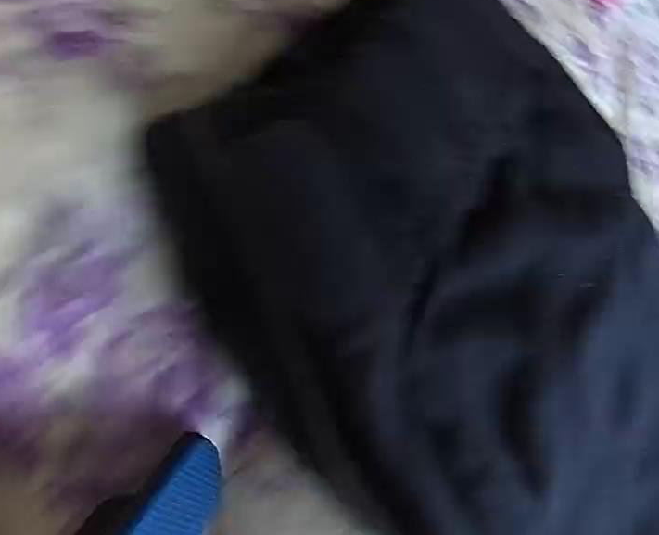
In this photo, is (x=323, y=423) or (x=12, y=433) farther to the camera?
(x=323, y=423)

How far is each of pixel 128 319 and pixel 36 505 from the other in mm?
41

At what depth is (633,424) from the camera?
0.20m

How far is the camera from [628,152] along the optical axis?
0.37 metres

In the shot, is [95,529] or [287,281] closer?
[95,529]

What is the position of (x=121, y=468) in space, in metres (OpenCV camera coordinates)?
(-0.040, 0.036, 0.097)

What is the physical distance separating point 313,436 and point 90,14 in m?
0.11

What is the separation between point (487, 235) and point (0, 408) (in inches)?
4.85

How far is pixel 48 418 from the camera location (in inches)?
3.60

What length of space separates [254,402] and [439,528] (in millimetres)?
49

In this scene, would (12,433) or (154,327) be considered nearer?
(12,433)

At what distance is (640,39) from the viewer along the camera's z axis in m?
0.54

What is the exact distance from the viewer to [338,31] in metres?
0.13

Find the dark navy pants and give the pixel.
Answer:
[417,268]

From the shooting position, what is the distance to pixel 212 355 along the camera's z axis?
0.391ft

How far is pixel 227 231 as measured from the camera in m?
0.11

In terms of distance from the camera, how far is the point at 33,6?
110 mm

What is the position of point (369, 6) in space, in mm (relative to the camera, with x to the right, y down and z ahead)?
(8, -67, 135)
